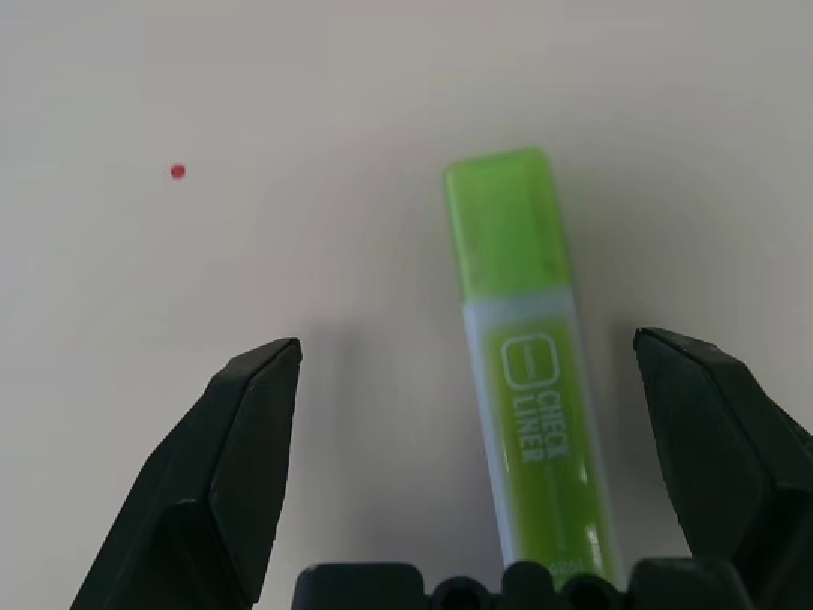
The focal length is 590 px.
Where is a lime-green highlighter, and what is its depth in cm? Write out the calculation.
Position in the image: (539, 433)
Edges: (476, 382), (584, 364)
Size in the image = sqrt((584 - 476)^2 + (382 - 364)^2) = 109 px
Real size ≈ 2.3 cm
Distance = focal length * real size / size in the image = 590 * 2.3 / 109 = 12.4 cm
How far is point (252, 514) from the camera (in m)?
0.092
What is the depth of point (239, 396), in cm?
9.5
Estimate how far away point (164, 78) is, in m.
0.163
